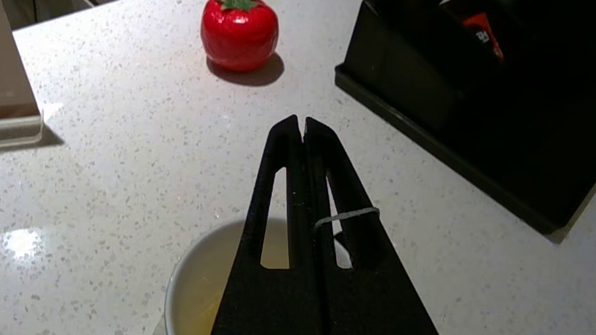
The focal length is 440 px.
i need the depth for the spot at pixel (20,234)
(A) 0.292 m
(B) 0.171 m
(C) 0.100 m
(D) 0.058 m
A
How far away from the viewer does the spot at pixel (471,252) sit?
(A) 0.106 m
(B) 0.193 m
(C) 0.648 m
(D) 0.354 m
D
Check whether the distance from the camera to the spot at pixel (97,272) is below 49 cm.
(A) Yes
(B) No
A
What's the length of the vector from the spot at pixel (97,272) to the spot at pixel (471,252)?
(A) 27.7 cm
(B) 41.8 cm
A
